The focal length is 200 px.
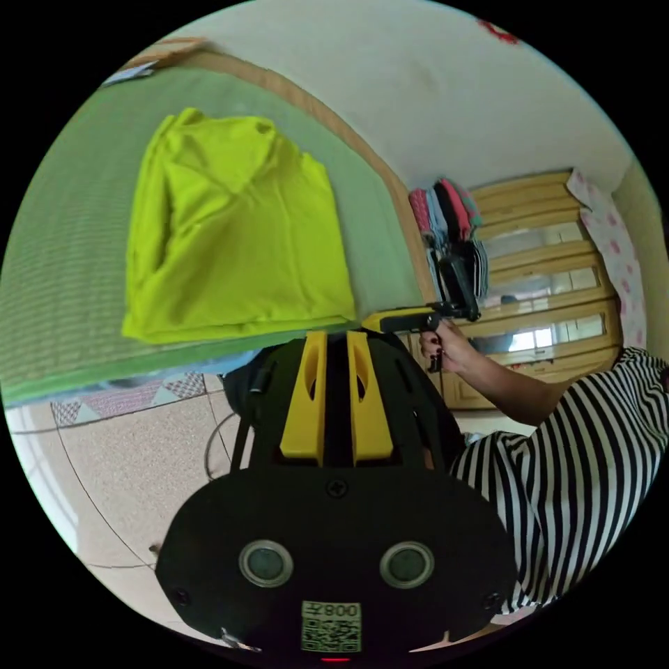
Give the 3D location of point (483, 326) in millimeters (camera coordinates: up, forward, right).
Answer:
(109, 1294, 1165)

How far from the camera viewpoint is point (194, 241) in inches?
5.75

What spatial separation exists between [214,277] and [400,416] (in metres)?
0.195

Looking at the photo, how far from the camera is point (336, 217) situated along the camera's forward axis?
33.8 centimetres

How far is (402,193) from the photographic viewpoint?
0.978 meters

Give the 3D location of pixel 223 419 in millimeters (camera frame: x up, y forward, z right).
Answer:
(-296, 623, -420)

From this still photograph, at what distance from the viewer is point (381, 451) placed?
0.062 meters

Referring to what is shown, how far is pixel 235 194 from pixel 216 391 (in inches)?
25.67

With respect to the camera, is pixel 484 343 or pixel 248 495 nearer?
pixel 248 495

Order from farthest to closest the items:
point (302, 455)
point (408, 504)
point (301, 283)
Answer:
point (301, 283) → point (302, 455) → point (408, 504)

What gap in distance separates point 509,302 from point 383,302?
1.418 meters

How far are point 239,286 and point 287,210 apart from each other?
14.9 centimetres

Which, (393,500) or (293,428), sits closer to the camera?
(393,500)

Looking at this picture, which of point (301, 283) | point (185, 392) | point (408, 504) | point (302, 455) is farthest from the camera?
point (185, 392)

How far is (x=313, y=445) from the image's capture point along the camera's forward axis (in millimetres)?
63

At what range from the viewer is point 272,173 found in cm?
22.4

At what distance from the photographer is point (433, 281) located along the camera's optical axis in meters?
1.084

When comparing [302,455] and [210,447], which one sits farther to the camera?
[210,447]

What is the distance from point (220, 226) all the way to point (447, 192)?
56.34 inches

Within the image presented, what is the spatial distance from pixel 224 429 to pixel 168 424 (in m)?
0.210

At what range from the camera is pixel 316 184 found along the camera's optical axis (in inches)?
11.89

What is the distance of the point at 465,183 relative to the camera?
1.043 meters

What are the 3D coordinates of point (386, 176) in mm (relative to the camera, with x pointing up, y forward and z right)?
(874, 811, 268)
